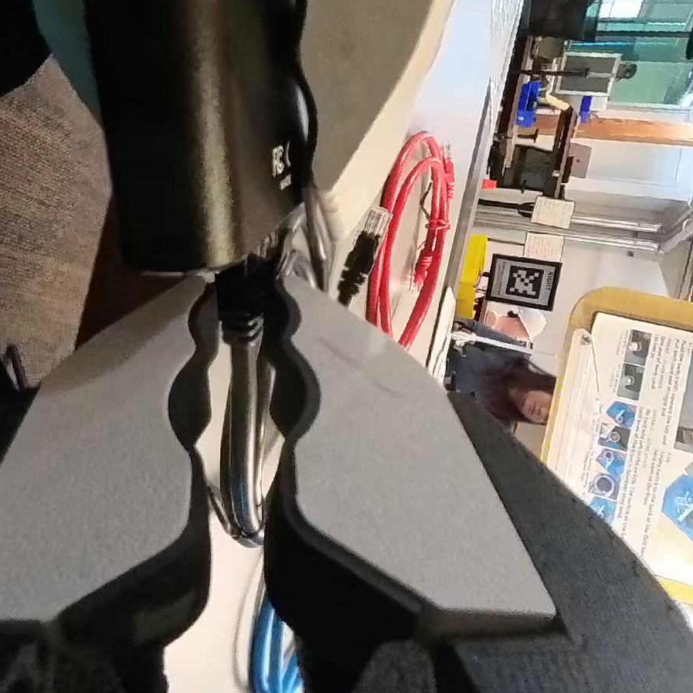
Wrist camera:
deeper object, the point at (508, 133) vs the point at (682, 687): point at (508, 133)
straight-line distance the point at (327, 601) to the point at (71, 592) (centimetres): 2.8
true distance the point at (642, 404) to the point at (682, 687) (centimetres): 79.5
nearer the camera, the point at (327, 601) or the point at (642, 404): point at (327, 601)
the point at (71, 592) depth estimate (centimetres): 6.3
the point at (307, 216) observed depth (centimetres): 12.9
